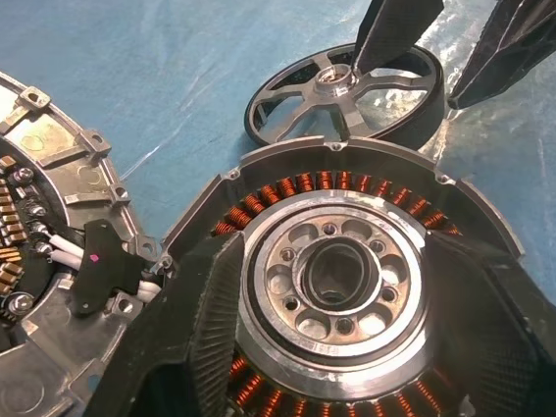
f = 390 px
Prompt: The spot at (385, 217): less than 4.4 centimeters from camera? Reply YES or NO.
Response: NO.

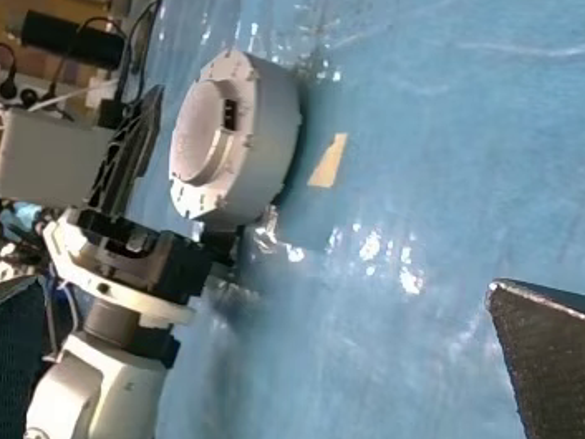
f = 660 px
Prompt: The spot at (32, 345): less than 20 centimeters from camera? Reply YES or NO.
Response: YES.

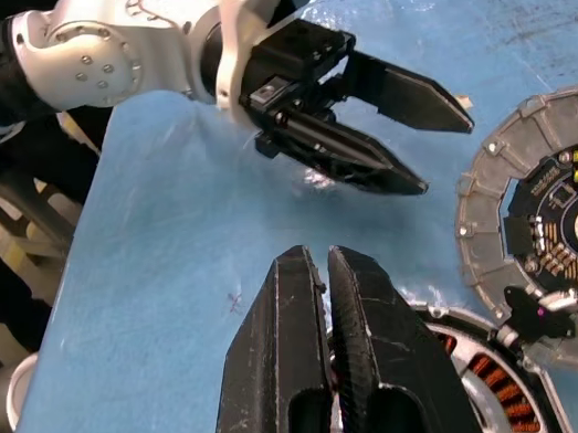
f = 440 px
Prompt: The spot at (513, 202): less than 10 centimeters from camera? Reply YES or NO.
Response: NO.

